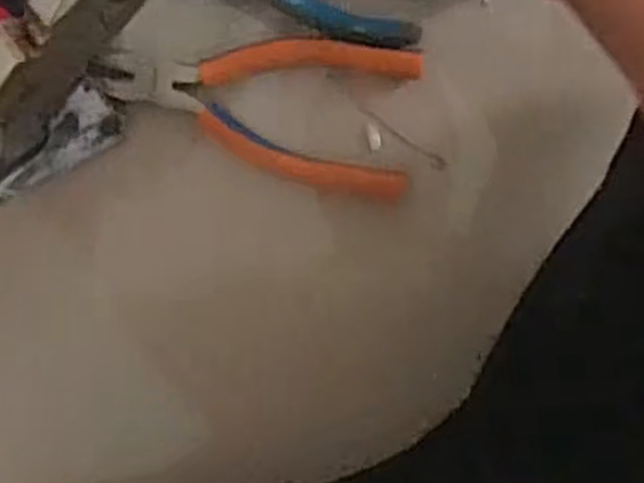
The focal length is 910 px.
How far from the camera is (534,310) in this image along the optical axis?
0.475 m

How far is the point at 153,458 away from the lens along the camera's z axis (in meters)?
0.520

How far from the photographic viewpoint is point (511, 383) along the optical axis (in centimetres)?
47.9

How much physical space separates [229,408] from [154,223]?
111 millimetres

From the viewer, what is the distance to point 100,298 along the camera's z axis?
0.498 meters

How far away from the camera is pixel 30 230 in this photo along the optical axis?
0.486 m

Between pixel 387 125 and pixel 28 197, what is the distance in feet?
0.640

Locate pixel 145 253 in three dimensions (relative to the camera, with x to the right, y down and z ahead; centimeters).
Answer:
(-9.7, 0.6, 49.8)

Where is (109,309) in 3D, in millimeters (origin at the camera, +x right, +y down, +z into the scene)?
(-118, 37, 501)

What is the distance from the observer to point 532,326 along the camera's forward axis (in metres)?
0.475

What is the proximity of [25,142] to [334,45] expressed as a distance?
0.247 meters

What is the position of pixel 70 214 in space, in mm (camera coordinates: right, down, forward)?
(-137, -15, 487)

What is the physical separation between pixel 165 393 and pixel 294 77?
18.9cm

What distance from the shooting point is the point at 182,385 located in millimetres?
511

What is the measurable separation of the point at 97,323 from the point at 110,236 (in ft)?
0.160

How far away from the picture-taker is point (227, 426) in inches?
20.30

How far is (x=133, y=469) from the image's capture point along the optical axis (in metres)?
0.523
